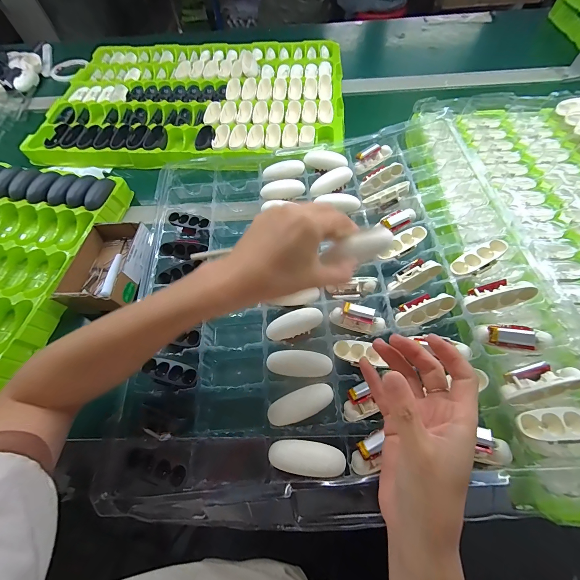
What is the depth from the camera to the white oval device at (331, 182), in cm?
41.4
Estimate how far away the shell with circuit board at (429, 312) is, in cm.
31.1
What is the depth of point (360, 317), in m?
0.310
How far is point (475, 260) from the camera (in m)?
0.306
